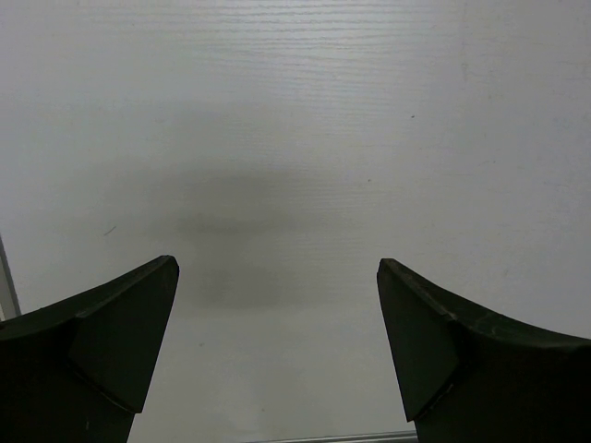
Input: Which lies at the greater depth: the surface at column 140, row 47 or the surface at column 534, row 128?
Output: The surface at column 534, row 128
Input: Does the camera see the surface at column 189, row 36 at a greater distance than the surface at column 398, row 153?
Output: No
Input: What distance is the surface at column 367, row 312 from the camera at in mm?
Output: About 351 millimetres
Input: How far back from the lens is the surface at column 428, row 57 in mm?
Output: About 276 millimetres
